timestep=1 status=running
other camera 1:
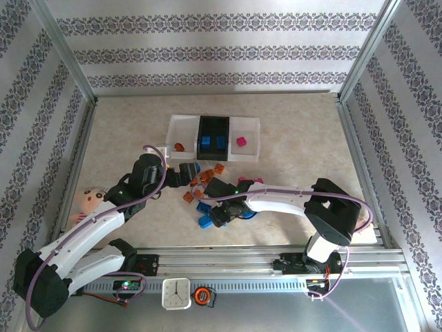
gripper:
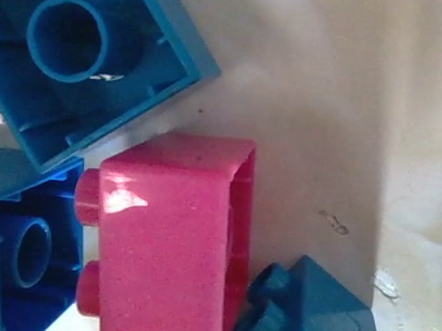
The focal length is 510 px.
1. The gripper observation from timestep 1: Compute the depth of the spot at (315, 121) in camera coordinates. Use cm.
It's roughly 9.8 cm from the lens.
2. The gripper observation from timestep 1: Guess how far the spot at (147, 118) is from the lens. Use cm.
The spot at (147, 118) sits about 10.5 cm away.
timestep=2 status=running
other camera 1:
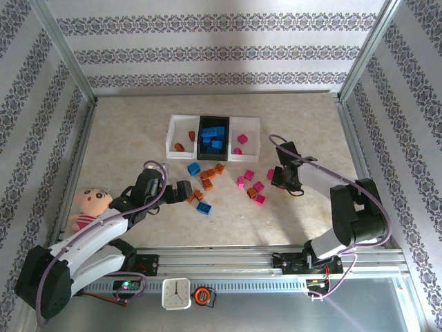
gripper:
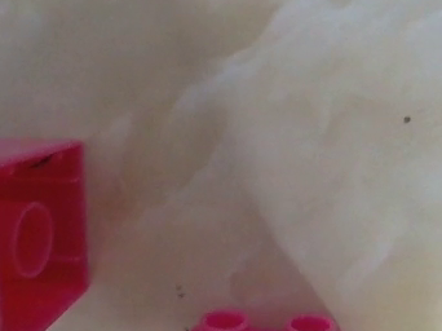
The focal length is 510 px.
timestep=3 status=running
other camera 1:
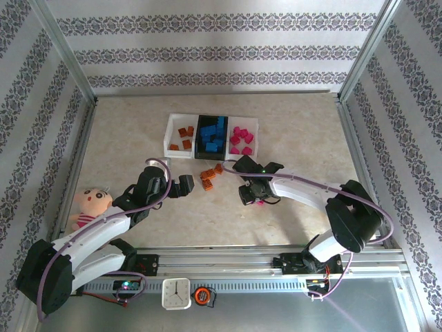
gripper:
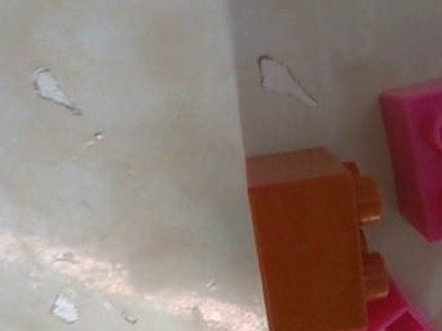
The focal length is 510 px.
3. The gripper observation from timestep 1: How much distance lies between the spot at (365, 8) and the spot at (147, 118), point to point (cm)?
approx 4.7 cm
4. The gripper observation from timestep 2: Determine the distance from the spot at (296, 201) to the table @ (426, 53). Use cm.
Roughly 3.6 cm.
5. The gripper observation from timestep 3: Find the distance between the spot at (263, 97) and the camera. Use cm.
It's 11.8 cm away.
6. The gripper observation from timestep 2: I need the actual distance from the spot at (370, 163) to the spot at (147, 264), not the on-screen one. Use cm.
About 4.8 cm apart.
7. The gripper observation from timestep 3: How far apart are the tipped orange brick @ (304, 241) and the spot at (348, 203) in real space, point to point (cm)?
Best guess: 1.1 cm.
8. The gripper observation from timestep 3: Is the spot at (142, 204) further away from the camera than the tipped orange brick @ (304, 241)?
yes
